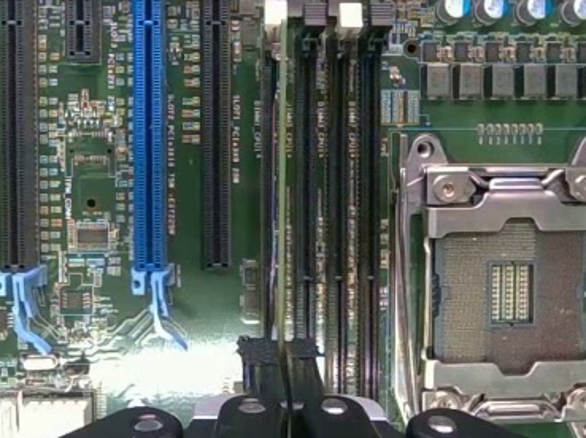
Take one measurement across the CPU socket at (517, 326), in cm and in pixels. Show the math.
Physical size ≈ 8.4 cm
Opposite edges: (516, 420), (519, 165)
Size in pixels = √((519 - 516)² + (420 - 165)²) = 255 px
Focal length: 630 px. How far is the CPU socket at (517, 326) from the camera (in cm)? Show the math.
Depth = focal length × physical size / size in pixels = 630 × 8.4 / 255 = 20.8 cm
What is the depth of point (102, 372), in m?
0.202
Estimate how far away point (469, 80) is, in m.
0.200
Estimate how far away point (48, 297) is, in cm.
20.1
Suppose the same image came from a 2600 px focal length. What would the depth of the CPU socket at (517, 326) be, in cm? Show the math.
Depth = focal length × physical size / size in pixels = 2600 × 8.4 / 255 = 85.6 cm
